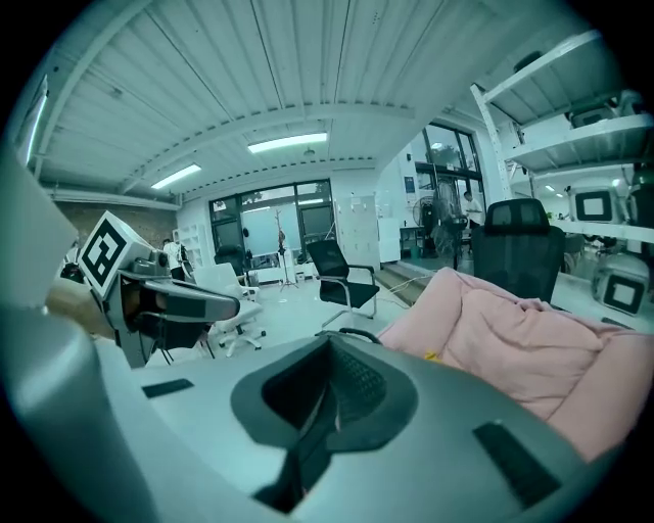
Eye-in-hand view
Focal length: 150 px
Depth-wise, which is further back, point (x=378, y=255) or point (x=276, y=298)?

Point (x=378, y=255).

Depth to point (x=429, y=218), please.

3.77 meters.

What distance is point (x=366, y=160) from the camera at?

3.60 meters.

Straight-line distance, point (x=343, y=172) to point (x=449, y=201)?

3.35 meters.

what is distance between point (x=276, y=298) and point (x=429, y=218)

4.35 meters.

